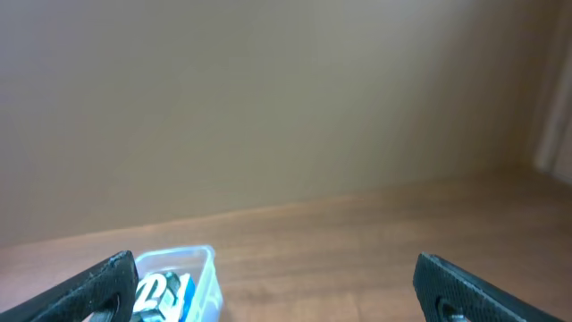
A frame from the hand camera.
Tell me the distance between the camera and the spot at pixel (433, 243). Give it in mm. About 506 millimetres
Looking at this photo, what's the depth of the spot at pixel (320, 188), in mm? About 682 millimetres
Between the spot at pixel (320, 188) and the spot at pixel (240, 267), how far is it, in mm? About 258 millimetres
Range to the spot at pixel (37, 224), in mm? About 725 millimetres
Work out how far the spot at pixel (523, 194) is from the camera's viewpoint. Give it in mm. About 585 millimetres
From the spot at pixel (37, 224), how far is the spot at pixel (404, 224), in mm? About 874 millimetres
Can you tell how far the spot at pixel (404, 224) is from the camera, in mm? About 565 millimetres
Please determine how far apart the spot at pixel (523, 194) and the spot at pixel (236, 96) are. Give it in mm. About 618 millimetres
